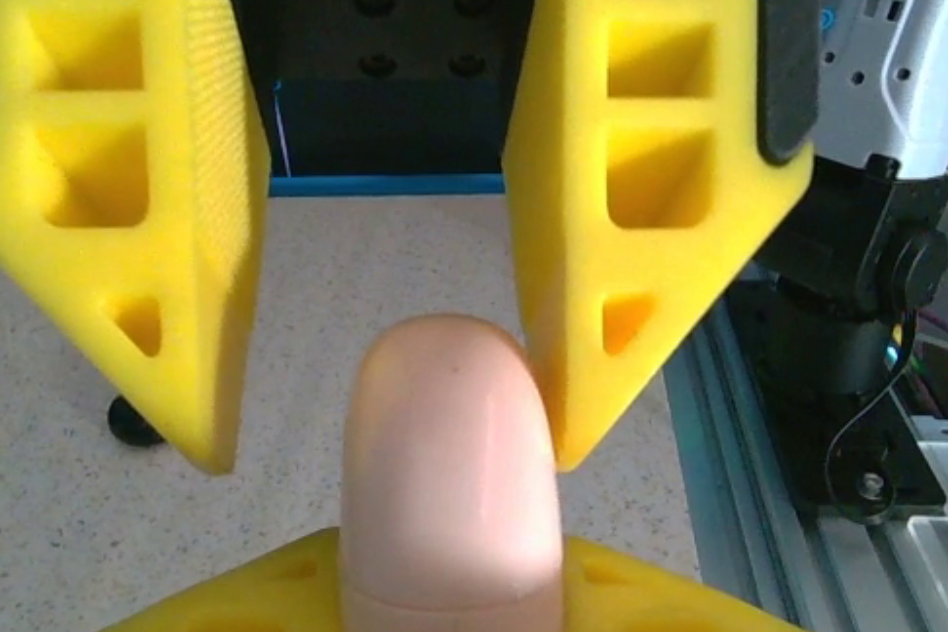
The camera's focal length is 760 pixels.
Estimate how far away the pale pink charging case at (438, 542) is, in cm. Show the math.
Real size: about 1.9 cm
Edges: (340, 542), (562, 542)
Size in the image = 562 - 340 = 222 px
Distance from the camera = focal length * real size / size in the image = 760 * 1.9 / 222 = 6.5 cm
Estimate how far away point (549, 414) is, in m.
0.08
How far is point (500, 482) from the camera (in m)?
0.06
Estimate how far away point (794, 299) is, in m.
0.40
